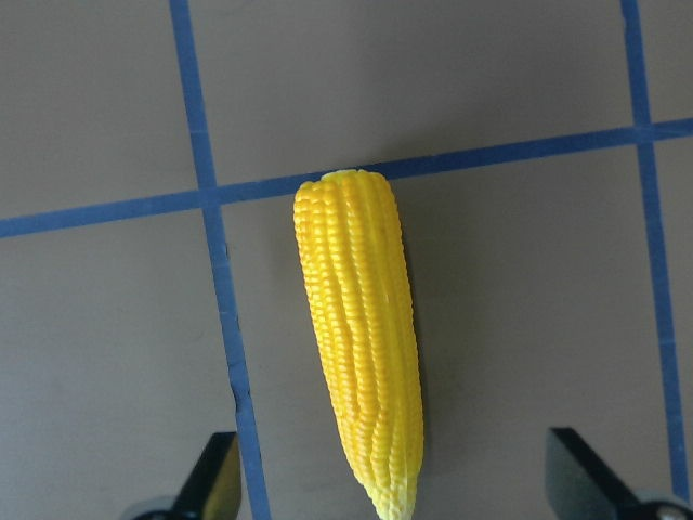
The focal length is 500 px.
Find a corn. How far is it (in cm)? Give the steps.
Location: (344, 211)
Endpoints: (320, 354), (415, 338)
Size in the image = √((415 − 320)² + (354 − 338)²) = 96 px
Physical size ≈ 4.7 cm
Distance = focal length × physical size / size in the image = 500 × 4.7 / 96 = 24.5 cm
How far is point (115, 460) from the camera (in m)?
0.276
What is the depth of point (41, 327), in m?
0.269
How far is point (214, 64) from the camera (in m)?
0.261
